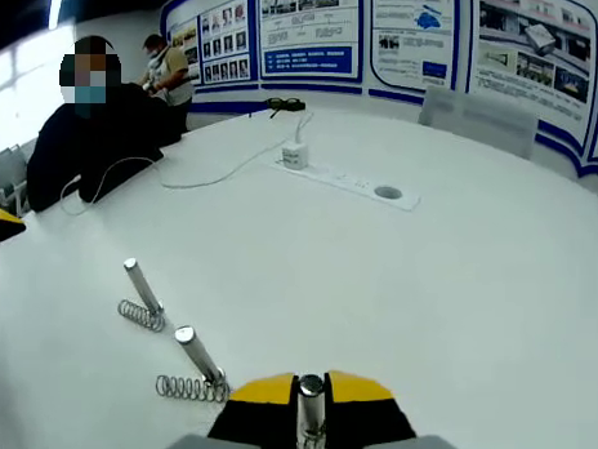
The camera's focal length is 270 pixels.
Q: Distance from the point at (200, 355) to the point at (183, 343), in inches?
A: 0.6in
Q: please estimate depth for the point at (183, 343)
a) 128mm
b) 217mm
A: a
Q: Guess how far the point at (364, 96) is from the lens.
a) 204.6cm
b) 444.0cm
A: a
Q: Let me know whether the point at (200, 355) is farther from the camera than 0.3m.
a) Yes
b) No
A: b
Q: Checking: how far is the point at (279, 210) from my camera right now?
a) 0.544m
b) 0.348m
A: b
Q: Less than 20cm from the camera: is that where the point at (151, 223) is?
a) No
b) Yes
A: a
